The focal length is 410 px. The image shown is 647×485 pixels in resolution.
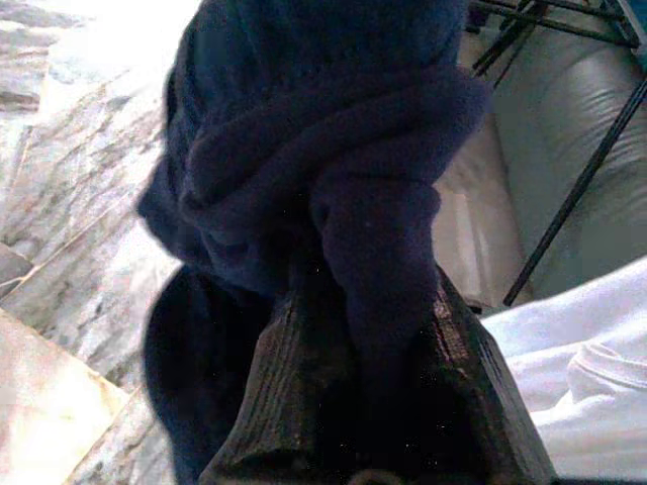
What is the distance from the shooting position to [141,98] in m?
1.09

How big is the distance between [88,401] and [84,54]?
95.7cm

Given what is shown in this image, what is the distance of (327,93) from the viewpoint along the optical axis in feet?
0.22

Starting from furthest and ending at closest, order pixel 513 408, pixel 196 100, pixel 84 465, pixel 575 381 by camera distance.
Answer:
pixel 84 465 > pixel 575 381 > pixel 196 100 > pixel 513 408

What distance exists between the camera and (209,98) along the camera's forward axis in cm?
8.4

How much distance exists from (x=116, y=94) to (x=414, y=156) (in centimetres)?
122.1

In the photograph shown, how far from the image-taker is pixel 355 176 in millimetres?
63

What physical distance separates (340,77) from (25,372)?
851 mm

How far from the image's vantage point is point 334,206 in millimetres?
63

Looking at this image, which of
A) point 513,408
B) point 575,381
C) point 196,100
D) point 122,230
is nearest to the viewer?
point 513,408

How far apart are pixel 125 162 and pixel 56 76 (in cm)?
36.6

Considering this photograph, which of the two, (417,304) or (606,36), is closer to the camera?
(417,304)

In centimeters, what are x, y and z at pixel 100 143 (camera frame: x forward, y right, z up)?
(98.4, -53.8, 22.5)

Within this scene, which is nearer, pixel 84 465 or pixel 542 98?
pixel 84 465

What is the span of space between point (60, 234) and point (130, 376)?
345 mm

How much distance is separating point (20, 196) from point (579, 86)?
1163mm

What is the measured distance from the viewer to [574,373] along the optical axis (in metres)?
0.28

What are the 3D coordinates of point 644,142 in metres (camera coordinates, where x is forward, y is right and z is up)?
(0.645, 0.507, 0.149)

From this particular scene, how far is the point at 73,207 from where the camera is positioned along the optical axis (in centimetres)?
88.0

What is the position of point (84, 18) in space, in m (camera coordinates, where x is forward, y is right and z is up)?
(1.233, -0.722, 0.660)

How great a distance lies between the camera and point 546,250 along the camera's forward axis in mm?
806

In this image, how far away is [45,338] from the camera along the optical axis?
73.0 centimetres

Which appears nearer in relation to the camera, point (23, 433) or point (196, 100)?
point (196, 100)
